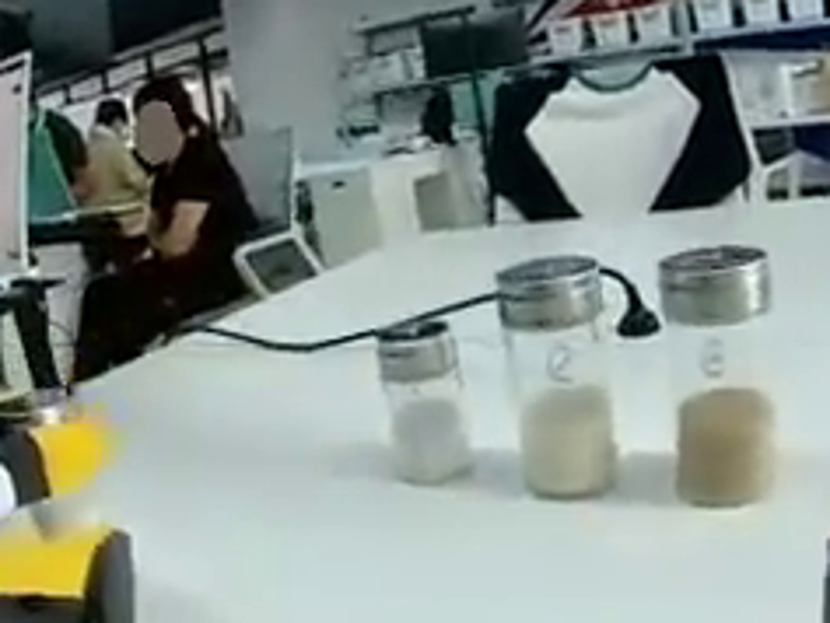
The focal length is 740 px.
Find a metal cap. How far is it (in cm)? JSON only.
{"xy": [411, 351], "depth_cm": 39.9}
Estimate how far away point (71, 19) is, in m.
1.856
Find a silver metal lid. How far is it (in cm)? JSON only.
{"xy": [709, 285], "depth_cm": 31.9}
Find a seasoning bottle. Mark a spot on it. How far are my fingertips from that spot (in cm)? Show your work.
Where the fingertips would meet: at (539, 511), depth ~ 12.8 cm
Seasoning bottle: at (551, 299), depth ~ 35.5 cm
Ahead = object depth - fingertip depth = 35.5 - 12.8 = 22.7 cm
Right of the fingertips ~ 2.4 cm
Down from the fingertips ~ -1.2 cm
Total distance = sqrt(ahead**2 + right**2 + down**2) = sqrt(22.7**2 + 2.4**2 + (-1.2)**2) = 22.9 cm
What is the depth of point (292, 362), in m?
0.683
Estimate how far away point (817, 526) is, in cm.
29.4
